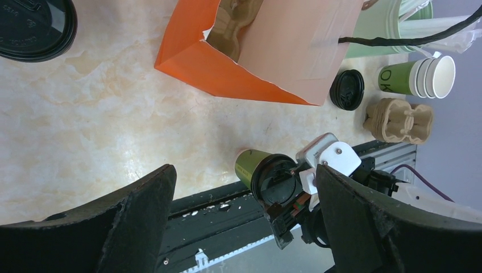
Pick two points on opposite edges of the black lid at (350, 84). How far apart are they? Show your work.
Physical span: about 9.6 cm
Endpoints: (339, 107), (357, 71)
Apparent span = sqrt((357 - 339)^2 + (107 - 71)^2) = 40 px
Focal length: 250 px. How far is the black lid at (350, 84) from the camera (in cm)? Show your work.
Depth = focal length * physical span / apparent span = 250 * 9.6 / 40 = 60.0 cm
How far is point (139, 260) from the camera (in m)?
0.095
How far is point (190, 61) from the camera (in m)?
0.235
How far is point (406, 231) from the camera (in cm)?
6.4
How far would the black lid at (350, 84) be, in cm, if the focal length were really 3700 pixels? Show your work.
Depth = focal length * physical span / apparent span = 3700 * 9.6 / 40 = 888.0 cm
